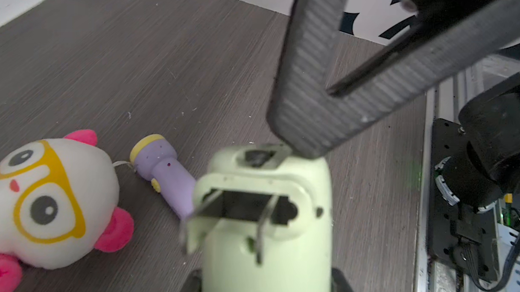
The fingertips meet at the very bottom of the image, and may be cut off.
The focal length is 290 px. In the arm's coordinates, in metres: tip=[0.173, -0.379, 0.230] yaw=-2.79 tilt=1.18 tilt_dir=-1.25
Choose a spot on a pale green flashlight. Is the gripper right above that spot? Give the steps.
Pale green flashlight: pixel (265, 277)
Where the gripper would land: (260, 286)
Error right in the image ≈ -0.001 m
Error up in the image ≈ -0.006 m, ignoring height (the point only appears above the landing spot because of the viewpoint)
Image right, in the arm's axes = (cos(yaw), sin(yaw)) = (cos(-2.79), sin(-2.79)) = (-0.939, -0.344)
Image up, in the arm's axes = (-sin(yaw), cos(yaw)) = (0.344, -0.939)
Move = error right * image right + error up * image up = -0.001 * (-0.939, -0.344) + (-0.006) * (0.344, -0.939) = (-0.001, 0.006) m
Goal = tip + move = (0.173, -0.379) + (-0.001, 0.006) = (0.172, -0.373) m
Distance to move = sqrt((-0.001)^2 + 0.006^2) = 0.006 m
Lined up (within 0.02 m)? 0.006 < 0.02, so yes
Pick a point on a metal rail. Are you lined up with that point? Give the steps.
Metal rail: pixel (436, 277)
Where the gripper would land: (260, 286)
Error right in the image ≈ 0.203 m
Error up in the image ≈ 0.060 m
Image right, in the arm's axes = (cos(yaw), sin(yaw)) = (cos(-2.79), sin(-2.79)) = (-0.939, -0.344)
Image up, in the arm's axes = (-sin(yaw), cos(yaw)) = (0.344, -0.939)
Move = error right * image right + error up * image up = 0.203 * (-0.939, -0.344) + 0.060 * (0.344, -0.939) = (-0.170, -0.126) m
Goal = tip + move = (0.173, -0.379) + (-0.170, -0.126) = (0.003, -0.505) m
Distance to move = sqrt((-0.170)^2 + (-0.126)^2) = 0.212 m
Lined up (within 0.02 m)? 0.212 >= 0.02, so no
